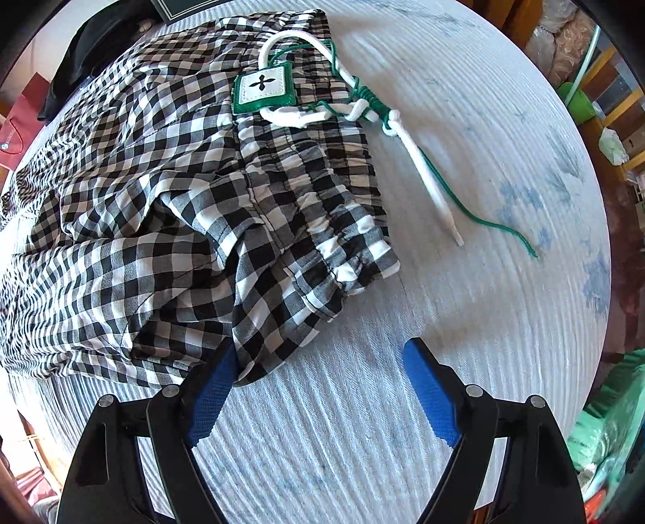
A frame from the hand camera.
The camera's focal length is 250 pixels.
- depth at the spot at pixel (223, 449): 3.8in.
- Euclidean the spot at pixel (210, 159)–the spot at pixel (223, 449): 6.0in.
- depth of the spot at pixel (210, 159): 4.4in.
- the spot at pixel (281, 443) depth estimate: 3.8in.
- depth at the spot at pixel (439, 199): 3.9in.
